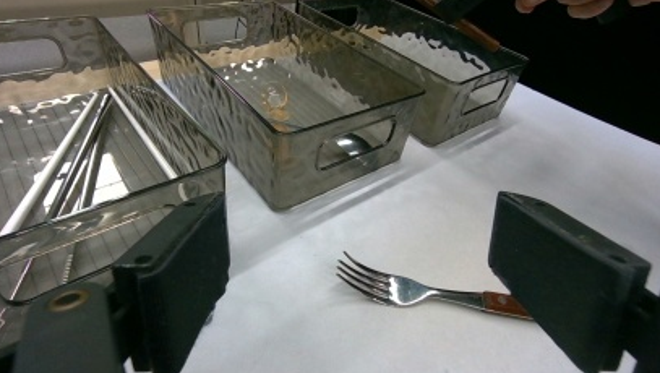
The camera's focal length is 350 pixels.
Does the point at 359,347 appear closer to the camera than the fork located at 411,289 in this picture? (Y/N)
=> Y.
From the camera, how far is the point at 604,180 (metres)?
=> 0.379m.
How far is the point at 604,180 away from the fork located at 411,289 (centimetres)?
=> 29.0cm.
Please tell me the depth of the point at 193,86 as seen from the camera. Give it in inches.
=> 12.8in.
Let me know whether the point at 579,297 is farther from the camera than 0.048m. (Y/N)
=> Y.
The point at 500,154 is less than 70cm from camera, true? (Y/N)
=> Y.
